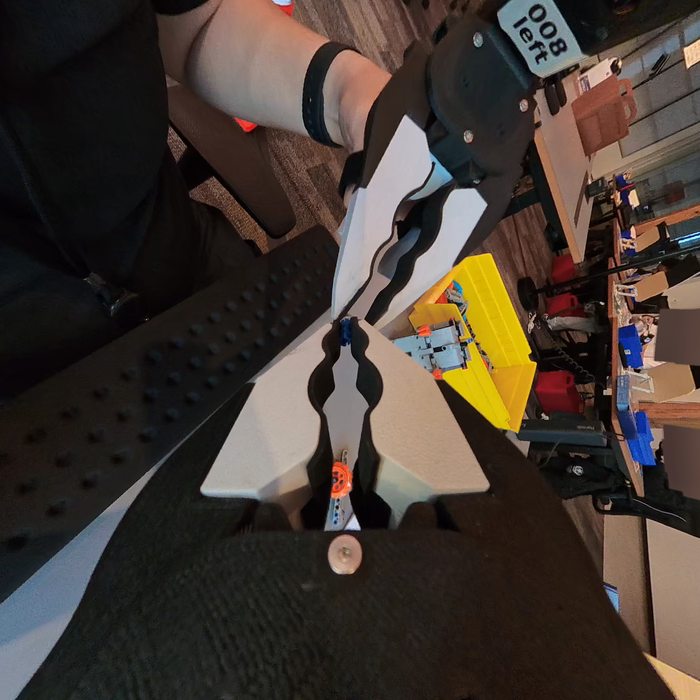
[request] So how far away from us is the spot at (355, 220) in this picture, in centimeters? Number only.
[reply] 14.2
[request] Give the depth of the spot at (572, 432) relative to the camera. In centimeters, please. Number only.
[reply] 68.2
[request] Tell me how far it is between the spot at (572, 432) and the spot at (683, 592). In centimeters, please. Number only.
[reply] 714.2
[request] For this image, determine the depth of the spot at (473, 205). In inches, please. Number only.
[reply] 6.4
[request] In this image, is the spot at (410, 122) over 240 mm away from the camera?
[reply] no
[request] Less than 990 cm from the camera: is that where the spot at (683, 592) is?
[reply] yes
